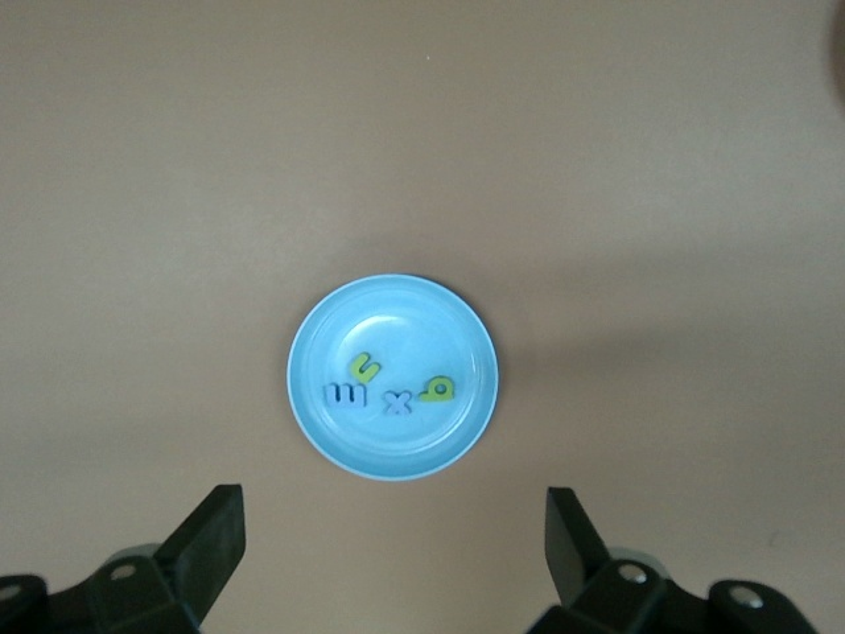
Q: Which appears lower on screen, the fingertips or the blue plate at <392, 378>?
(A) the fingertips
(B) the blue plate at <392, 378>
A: A
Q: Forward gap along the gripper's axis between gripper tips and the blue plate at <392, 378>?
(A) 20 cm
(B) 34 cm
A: B
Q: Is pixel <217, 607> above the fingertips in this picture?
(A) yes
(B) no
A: B
